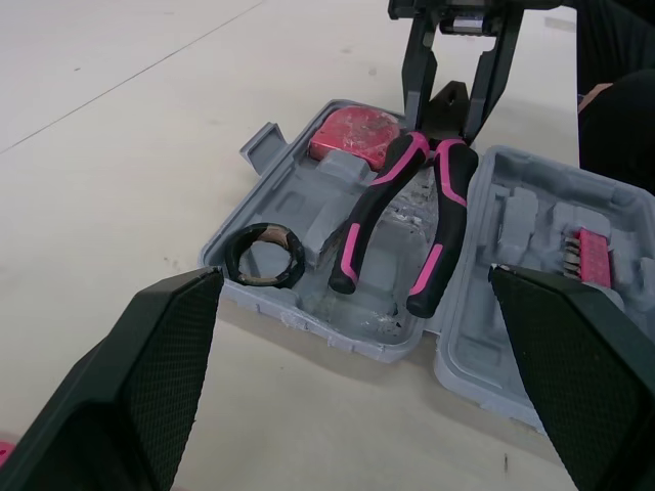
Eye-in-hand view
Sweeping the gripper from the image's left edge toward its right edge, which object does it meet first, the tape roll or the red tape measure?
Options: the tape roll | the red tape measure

the tape roll

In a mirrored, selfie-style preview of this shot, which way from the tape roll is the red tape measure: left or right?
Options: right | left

left

